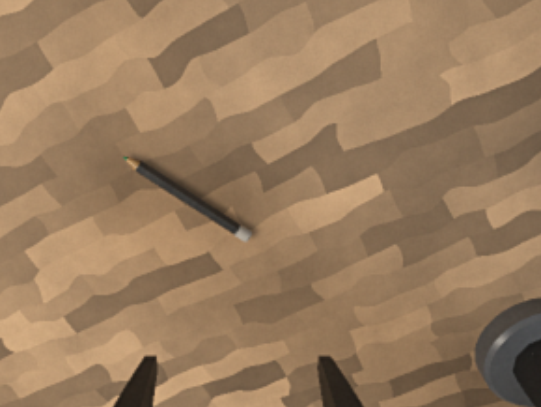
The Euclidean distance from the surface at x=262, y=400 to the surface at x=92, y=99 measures 27 centimetres.
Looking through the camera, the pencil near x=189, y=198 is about 33 centimetres away.
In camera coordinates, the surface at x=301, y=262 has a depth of 36 centimetres.
